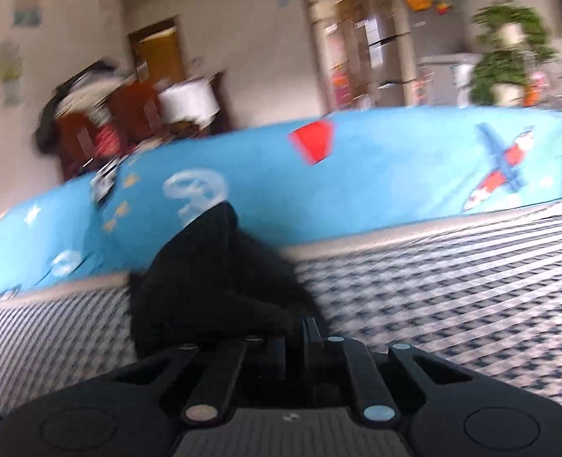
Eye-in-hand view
The depth of the spot at (399, 175) is 39.6 cm.
The distance of the spot at (409, 219) from the spot at (184, 93) is about 174.2 cm.
The camera is separated from the spot at (70, 320) by 36.4 cm.
